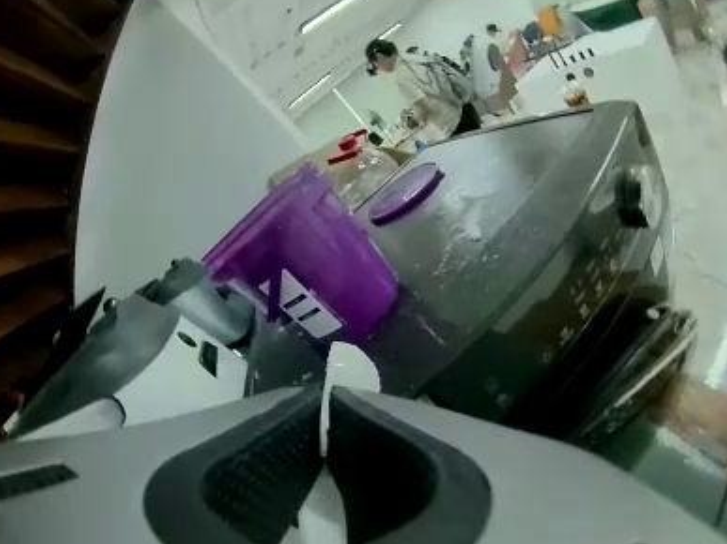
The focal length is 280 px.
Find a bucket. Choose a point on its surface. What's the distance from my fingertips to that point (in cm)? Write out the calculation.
Where the fingertips would meet: pixel (313, 384), depth: about 10.7 cm
Bucket: pixel (303, 256), depth: about 23.8 cm
Ahead = object depth - fingertip depth = 23.8 - 10.7 = 13.1 cm
Right of the fingertips: about -1.6 cm
Down from the fingertips: about -4.9 cm
Straight-line distance = sqrt(ahead^2 + right^2 + down^2) = sqrt(13.1^2 + (-1.6)^2 + (-4.9)^2) = 14.1 cm
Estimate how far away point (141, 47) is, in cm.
119.6
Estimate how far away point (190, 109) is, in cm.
135.8
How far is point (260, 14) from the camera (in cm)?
237.5
